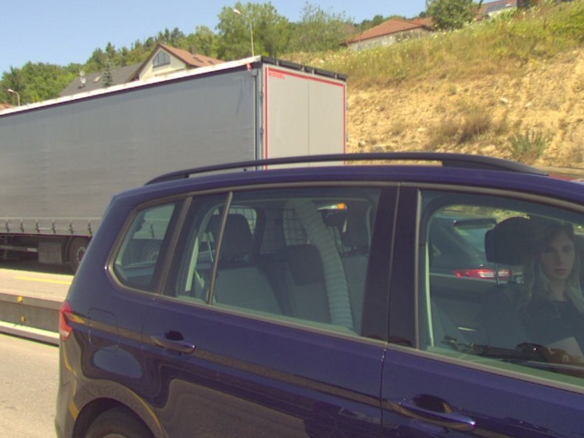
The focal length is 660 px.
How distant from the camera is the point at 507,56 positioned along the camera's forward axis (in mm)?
24853

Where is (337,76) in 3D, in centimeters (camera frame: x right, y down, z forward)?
(81, -245, 1171)

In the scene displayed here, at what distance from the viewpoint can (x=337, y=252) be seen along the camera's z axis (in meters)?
3.26

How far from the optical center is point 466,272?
9.90 feet

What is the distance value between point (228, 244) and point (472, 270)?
5.80ft

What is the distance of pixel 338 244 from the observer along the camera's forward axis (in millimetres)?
3259

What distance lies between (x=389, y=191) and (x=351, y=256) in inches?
36.1

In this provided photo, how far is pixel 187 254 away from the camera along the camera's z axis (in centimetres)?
381

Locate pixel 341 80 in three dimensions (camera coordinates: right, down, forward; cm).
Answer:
(91, -242, 1187)

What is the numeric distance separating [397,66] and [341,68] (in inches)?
646

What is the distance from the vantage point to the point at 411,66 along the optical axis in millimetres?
28375

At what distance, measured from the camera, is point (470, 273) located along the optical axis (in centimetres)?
300

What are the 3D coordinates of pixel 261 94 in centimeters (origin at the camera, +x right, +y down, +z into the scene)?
(-50, -204, 1105)

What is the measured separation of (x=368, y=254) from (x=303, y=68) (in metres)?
8.28

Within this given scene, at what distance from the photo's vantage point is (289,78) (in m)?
10.7

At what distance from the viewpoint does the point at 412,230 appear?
2.05m

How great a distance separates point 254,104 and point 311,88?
101 cm
